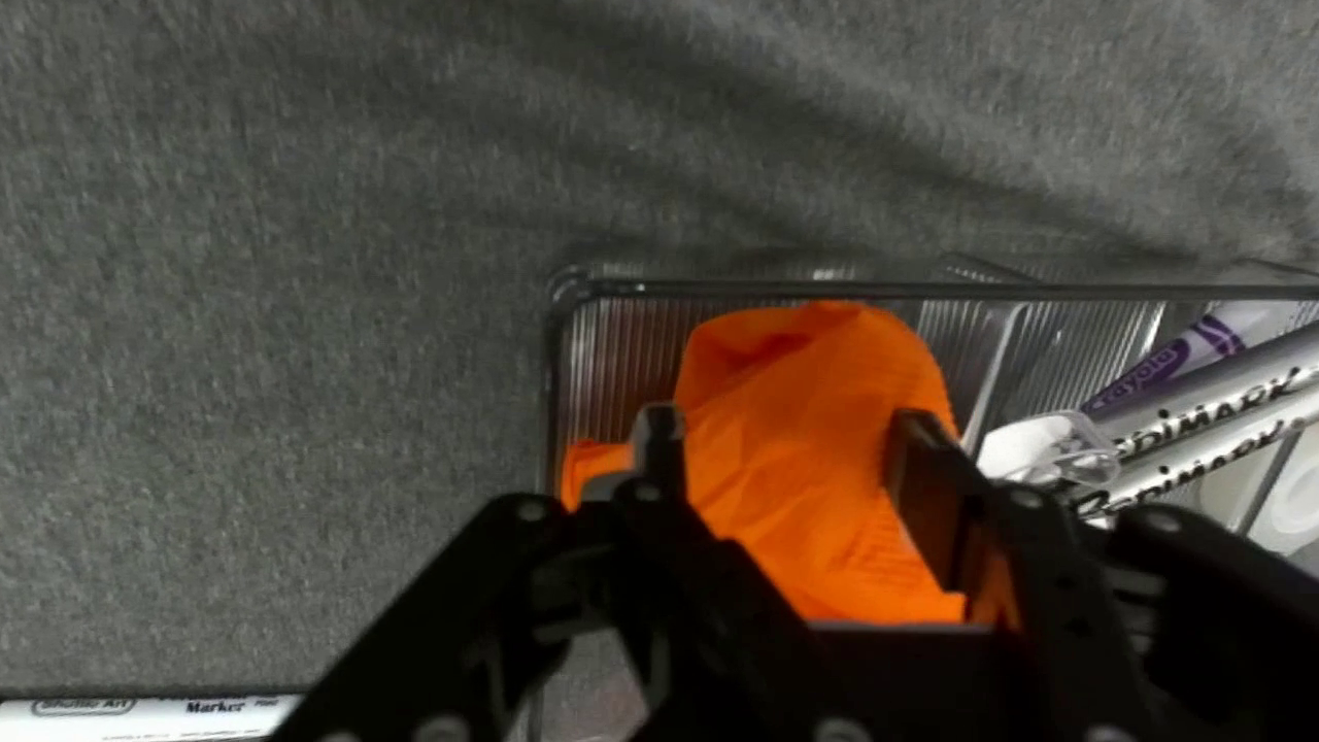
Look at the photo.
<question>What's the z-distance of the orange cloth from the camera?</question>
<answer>16.8 cm from the camera.</answer>
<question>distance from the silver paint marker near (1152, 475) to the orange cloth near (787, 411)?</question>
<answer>Roughly 11.8 cm in a straight line.</answer>
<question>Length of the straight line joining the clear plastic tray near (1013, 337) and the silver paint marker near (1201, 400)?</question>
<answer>Close to 5.2 cm.</answer>
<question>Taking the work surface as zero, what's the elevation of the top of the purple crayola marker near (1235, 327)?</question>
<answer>It reaches 4.6 cm.</answer>
